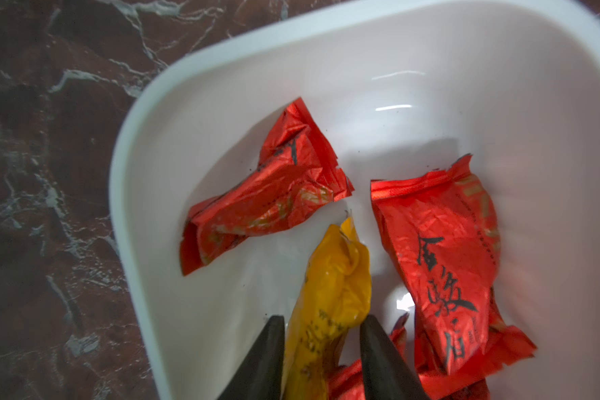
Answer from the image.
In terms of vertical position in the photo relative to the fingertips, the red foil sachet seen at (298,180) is further up.
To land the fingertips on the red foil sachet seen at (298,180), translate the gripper 12 mm to the left, 42 mm up and 45 mm forward.
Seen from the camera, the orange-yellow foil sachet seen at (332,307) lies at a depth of 86 mm.
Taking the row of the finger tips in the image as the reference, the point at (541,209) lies above it.
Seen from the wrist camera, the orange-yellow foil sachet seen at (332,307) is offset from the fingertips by 4 mm to the right.
